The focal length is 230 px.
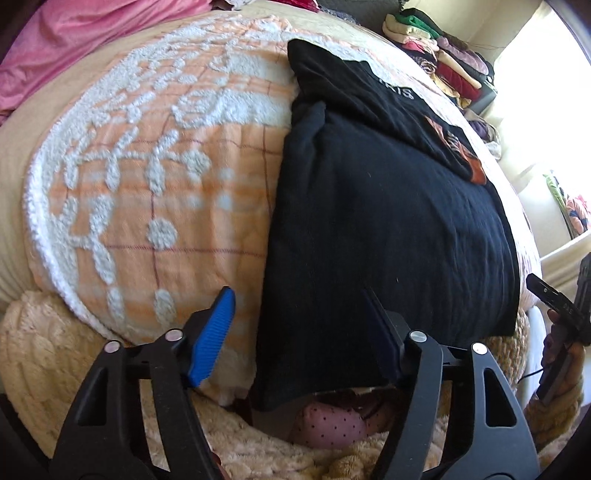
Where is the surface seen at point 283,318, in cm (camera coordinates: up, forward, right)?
(-4.4, 11.4, -0.6)

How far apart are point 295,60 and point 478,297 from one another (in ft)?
1.163

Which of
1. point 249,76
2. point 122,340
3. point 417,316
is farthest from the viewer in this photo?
point 249,76

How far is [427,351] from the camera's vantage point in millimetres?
60

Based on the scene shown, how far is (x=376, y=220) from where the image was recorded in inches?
5.85

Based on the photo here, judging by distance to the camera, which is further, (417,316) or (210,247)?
(417,316)

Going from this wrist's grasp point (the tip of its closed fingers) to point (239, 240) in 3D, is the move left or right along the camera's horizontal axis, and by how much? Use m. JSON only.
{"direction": "left", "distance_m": 0.031}

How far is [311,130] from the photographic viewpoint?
0.153m

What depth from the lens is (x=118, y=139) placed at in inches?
4.70

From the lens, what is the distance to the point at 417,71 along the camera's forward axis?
28.58 inches

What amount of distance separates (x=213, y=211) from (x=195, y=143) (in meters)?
0.054

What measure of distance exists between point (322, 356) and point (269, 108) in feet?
0.654

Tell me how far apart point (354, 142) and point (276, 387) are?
0.612ft

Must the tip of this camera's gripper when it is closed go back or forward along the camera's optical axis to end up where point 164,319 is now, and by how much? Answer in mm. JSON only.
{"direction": "back", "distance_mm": 22}

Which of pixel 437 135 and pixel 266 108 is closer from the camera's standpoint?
pixel 266 108

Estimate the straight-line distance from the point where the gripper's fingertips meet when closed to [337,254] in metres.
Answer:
0.034

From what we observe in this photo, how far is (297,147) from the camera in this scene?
138mm

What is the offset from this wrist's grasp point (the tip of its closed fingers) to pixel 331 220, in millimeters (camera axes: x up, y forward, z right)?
(44, 5, 22)

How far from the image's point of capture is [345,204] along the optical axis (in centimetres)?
14.2

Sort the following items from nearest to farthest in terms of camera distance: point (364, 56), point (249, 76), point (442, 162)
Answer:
point (249, 76) < point (442, 162) < point (364, 56)

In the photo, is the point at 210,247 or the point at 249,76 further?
the point at 249,76

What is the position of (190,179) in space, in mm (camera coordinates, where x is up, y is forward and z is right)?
(34, 127, -64)

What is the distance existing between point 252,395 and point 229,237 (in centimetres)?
10.6

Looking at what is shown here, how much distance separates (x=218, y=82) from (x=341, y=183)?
0.170 m

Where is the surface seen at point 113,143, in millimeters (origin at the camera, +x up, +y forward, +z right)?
(67, 117, -134)

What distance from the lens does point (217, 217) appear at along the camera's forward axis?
0.411 ft

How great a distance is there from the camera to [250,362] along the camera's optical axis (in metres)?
0.123
